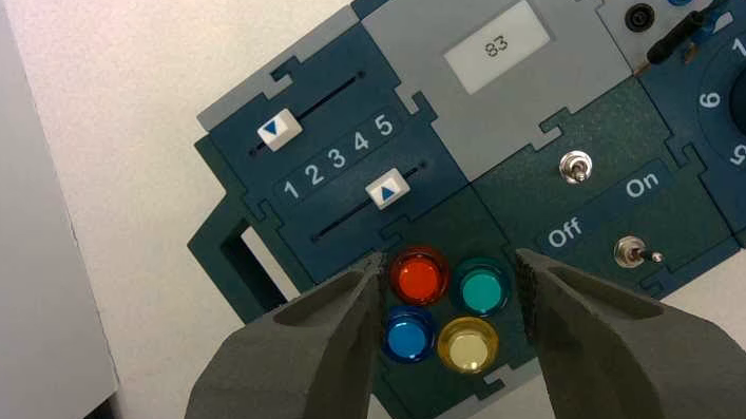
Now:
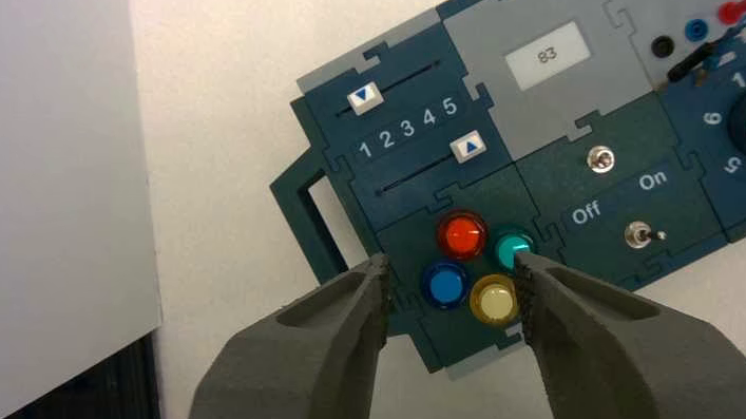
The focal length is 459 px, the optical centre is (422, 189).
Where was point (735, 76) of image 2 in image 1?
[735, 43]
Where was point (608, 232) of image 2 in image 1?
[593, 253]
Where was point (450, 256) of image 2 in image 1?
[407, 304]
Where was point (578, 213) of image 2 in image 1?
[555, 235]
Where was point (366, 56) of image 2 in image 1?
[275, 76]
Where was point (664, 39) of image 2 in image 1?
[640, 8]
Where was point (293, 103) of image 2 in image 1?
[198, 145]
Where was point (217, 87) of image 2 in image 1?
[133, 120]
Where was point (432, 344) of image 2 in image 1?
[401, 402]
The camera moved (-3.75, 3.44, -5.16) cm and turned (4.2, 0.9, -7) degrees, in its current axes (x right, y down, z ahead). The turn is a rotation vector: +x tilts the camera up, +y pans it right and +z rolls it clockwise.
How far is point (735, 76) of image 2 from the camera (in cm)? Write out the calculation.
Match in image 1: (735, 43)
Lens distortion: small
Without the rotation = (735, 43) rotated by (-4.2, -0.9, 7) degrees = (732, 118)
Shift in y = 118 − 76 = 42 px
Pixels from centre = 118 − 189 = -71 px
Depth = (focal length × move down − pixels from centre × move ahead) / shift = (459 × 3.44 − (-71) × (-5.16)) / 42 = (1578.96 − 366.36) / 42 = 1212.6 / 42 = 28.9 cm
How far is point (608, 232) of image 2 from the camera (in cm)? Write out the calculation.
Match in image 1: (593, 253)
Lens distortion: small
Without the rotation = (593, 253) rotated by (-4.2, -0.9, 7) degrees = (576, 307)
Shift in y = 307 − 232 = 75 px
Pixels from centre = 307 − 189 = 118 px
Depth = (focal length × move down − pixels from centre × move ahead) / shift = (459 × 3.44 − 118 × (-5.16)) / 75 = (1578.96 − (-608.88)) / 75 = 2187.84 / 75 = 29.2 cm
